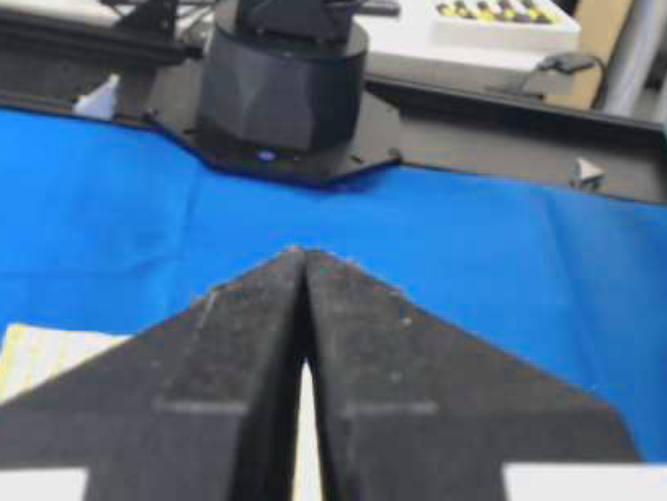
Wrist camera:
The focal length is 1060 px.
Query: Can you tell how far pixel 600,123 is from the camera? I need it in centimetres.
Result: 93 cm
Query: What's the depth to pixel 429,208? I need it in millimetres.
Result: 757 mm
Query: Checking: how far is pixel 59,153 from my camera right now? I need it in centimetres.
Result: 74 cm
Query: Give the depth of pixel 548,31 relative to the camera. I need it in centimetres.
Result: 112 cm
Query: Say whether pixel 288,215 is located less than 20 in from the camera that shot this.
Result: No
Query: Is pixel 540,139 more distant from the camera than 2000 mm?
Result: No
